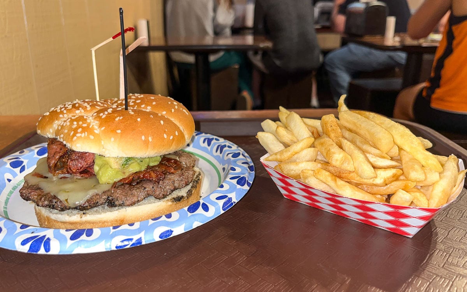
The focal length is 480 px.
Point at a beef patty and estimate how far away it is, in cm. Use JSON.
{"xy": [129, 187], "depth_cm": 35.7}
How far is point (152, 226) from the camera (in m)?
0.297
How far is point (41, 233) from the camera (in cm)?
29.0
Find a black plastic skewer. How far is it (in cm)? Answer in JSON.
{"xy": [124, 57], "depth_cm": 35.6}
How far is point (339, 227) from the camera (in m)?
0.318
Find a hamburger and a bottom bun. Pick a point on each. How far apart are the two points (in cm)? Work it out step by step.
Hamburger: pixel (113, 163), depth ~ 36.6 cm
Bottom bun: pixel (121, 212), depth ~ 34.8 cm
Offset in the image plane ~ 3.6 cm
Depth offset = 36.6 - 34.8 = 1.8 cm
Distance = sqrt(offset in the image plane**2 + depth offset**2) = sqrt(3.6**2 + 1.8**2) = 4.0 cm
